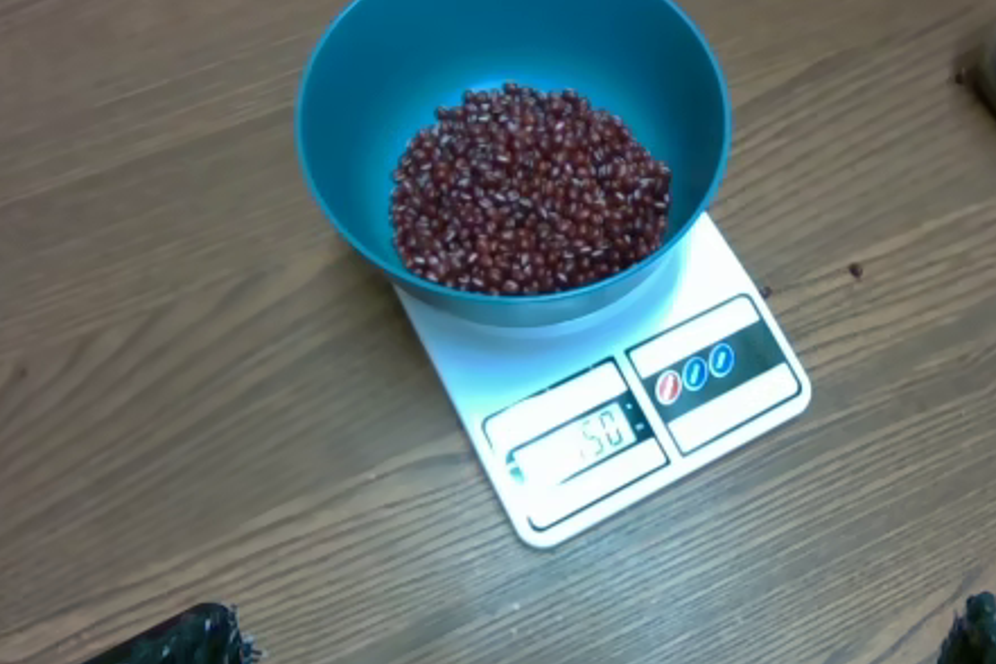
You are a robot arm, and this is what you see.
Is moving up or moving down in the wrist cam view what aims the gripper at the bowl at (427, 39)? Reply in plain English. Seen from the hand camera, aiming at the bowl at (427, 39) calls for a shift up.
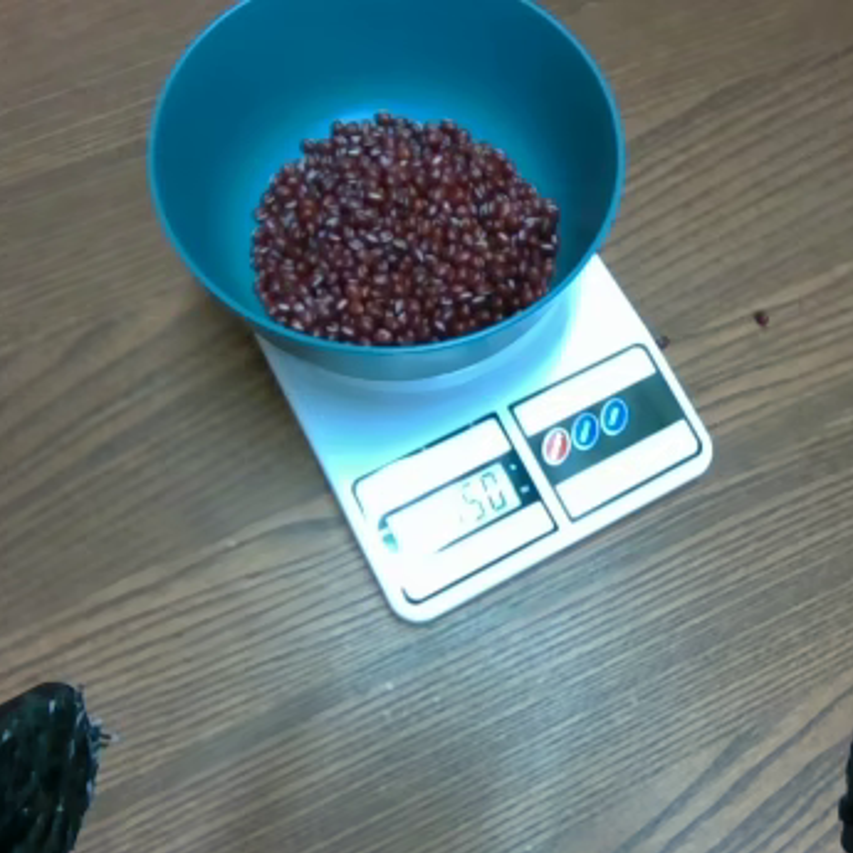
Is moving up or moving down in the wrist cam view what aims the gripper at the bowl at (292, 65)? Reply in plain English. Seen from the hand camera, aiming at the bowl at (292, 65) calls for a shift up.
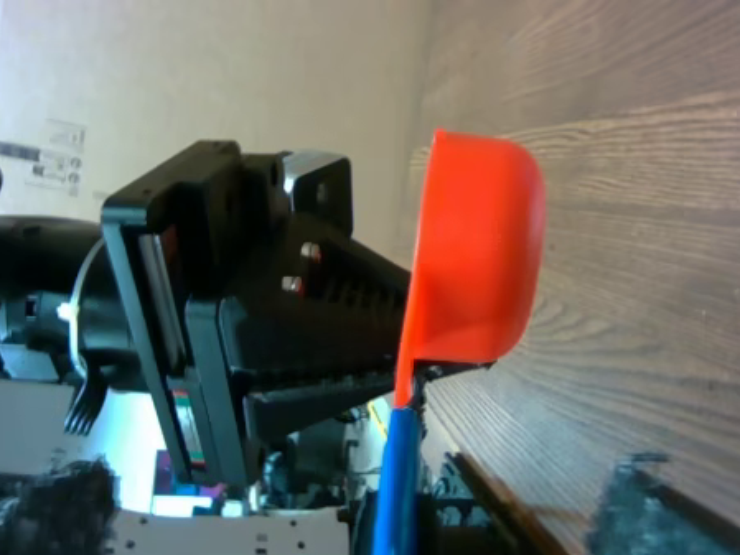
Is moving up or moving down in the wrist cam view what aims the gripper at the orange scoop at (483, 216)? Reply in plain English. Seen from the hand camera, aiming at the orange scoop at (483, 216) calls for a shift up.
